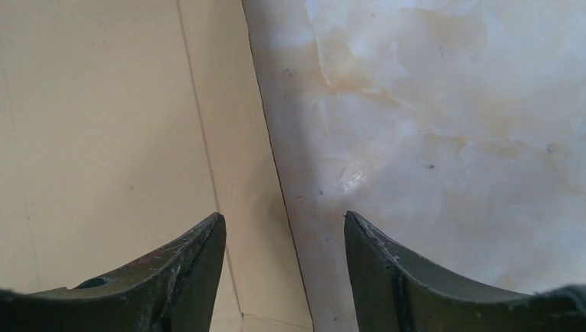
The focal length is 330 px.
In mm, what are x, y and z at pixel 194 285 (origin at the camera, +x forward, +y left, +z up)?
(99, 30, -36)

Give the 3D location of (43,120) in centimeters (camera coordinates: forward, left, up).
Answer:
(25.7, 19.4, 3.6)

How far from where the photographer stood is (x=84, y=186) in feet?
0.783

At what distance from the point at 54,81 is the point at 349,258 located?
0.842 feet

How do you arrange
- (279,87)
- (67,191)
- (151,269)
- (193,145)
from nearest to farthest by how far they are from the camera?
(151,269)
(279,87)
(193,145)
(67,191)

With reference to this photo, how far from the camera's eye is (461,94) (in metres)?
0.149

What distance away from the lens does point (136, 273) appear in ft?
0.265

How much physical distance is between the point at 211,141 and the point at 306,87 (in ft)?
0.215

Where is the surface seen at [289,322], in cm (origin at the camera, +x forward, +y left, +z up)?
(17.9, 0.2, -8.5)

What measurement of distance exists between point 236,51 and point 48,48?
169 millimetres

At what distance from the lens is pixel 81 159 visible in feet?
0.788

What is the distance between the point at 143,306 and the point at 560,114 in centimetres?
16.4

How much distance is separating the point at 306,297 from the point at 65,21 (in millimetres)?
261

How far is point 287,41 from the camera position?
181mm

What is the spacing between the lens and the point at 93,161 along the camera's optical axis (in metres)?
0.236

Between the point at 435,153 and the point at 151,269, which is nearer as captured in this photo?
the point at 151,269

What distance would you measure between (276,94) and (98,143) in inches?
5.51

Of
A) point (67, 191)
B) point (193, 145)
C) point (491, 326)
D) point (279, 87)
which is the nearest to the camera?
point (491, 326)

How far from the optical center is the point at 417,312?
6.6 cm

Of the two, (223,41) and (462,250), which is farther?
(223,41)

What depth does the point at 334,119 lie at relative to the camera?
0.560 ft

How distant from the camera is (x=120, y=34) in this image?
22.7 centimetres
